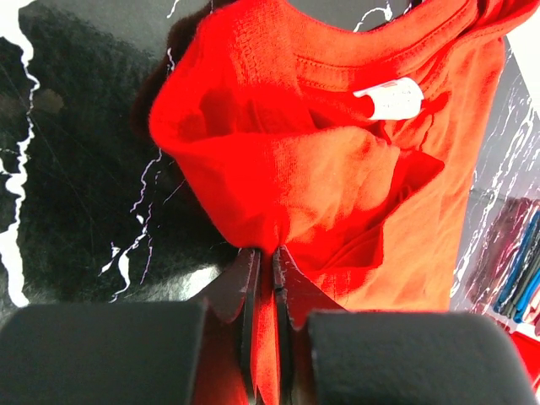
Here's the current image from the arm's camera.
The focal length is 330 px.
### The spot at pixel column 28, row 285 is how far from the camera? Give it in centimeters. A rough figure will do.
roughly 10 centimeters

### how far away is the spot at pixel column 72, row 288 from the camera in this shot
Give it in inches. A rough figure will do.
roughly 4 inches

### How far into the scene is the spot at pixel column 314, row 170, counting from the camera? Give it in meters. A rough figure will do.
roughly 0.13 meters

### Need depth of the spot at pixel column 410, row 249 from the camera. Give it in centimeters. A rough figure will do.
roughly 22 centimeters

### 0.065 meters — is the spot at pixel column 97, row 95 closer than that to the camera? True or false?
false

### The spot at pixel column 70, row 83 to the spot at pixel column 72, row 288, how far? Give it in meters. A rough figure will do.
roughly 0.07 meters

